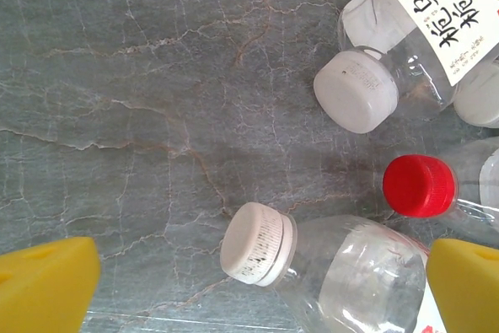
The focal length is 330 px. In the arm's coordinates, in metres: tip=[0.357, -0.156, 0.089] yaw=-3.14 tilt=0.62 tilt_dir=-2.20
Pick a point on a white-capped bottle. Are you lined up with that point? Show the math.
White-capped bottle: pixel (448, 12)
Where the gripper would land if it went straight down: (203, 207)
Gap right in the image ≈ 0.109 m
Gap up in the image ≈ 0.094 m
Image right, in the arm's axes = (cos(yaw), sin(yaw)) = (cos(-3.14), sin(-3.14)) = (-1.000, -0.002)
Image up, in the arm's axes = (-sin(yaw), cos(yaw)) = (0.002, -1.000)
Move = gap right · image right + gap up · image up = 0.109 · (-1.000, -0.002) + 0.094 · (0.002, -1.000) = (-0.109, -0.094) m
New position = tip + move = (0.357, -0.156) + (-0.109, -0.094) = (0.248, -0.250) m
Length of the move = √((-0.109)² + (-0.094)²) = 0.144 m
Lined up (within 0.02 m)? 0.144 ≥ 0.02, so no
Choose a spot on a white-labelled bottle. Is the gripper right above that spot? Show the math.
White-labelled bottle: pixel (347, 274)
Where the gripper would land if it went straight down: (203, 207)
Gap right in the image ≈ 0.049 m
Gap up in the image ≈ -0.023 m
Image right, in the arm's axes = (cos(yaw), sin(yaw)) = (cos(-3.14), sin(-3.14)) = (-1.000, -0.002)
Image up, in the arm's axes = (-sin(yaw), cos(yaw)) = (0.002, -1.000)
Move = gap right · image right + gap up · image up = 0.049 · (-1.000, -0.002) + (-0.023) · (0.002, -1.000) = (-0.049, 0.023) m
New position = tip + move = (0.357, -0.156) + (-0.049, 0.023) = (0.308, -0.133) m
Length of the move = √((-0.049)² + 0.023²) = 0.054 m
Lined up (within 0.02 m)? 0.054 ≥ 0.02, so no
